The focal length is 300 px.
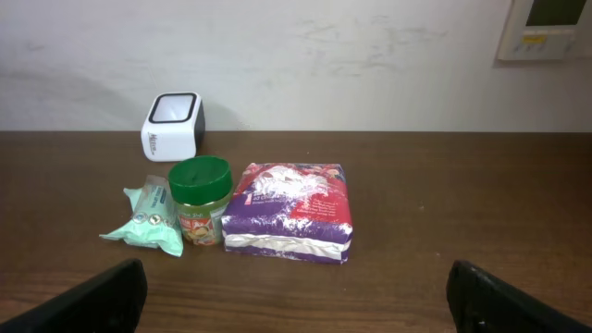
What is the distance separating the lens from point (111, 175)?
19.20 inches

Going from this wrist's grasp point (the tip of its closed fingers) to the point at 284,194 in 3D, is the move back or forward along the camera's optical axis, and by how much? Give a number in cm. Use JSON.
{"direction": "forward", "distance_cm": 21.9}

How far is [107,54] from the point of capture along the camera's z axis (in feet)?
1.895

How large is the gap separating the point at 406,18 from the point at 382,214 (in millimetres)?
354

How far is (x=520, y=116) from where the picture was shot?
59.5 cm

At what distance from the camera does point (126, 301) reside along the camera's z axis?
0.279 ft

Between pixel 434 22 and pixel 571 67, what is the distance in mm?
272

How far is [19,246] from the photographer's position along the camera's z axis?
1.144 feet

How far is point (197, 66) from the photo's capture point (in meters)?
0.581

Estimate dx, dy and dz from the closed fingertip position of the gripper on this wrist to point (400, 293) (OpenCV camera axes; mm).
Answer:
(102, 87, 189)

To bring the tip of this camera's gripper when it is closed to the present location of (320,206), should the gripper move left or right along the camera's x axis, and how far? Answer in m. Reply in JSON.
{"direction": "right", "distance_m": 0.028}

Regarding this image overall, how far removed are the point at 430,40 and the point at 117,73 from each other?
60.1 cm

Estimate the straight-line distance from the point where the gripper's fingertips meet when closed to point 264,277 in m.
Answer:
0.225

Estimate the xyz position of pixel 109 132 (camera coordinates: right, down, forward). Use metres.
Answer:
(-0.397, -0.071, 0.645)

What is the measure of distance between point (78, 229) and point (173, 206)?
140 millimetres

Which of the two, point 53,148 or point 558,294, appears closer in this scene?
point 558,294

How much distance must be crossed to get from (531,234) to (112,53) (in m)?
0.733

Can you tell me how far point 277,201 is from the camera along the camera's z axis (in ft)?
1.017

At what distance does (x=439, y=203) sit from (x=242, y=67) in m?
0.418

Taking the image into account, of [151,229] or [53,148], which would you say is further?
[53,148]

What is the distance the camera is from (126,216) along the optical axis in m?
0.393

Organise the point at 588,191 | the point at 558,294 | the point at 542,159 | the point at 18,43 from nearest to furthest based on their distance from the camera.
the point at 558,294 → the point at 588,191 → the point at 542,159 → the point at 18,43

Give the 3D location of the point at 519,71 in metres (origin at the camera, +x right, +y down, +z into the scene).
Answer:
(0.420, -0.174, 0.553)

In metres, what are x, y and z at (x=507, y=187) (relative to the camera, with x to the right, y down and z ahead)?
(0.314, 0.032, 0.437)

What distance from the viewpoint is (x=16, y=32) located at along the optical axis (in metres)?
0.567

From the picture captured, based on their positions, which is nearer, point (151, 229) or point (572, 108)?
point (151, 229)

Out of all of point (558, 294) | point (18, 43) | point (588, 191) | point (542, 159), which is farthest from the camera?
point (18, 43)
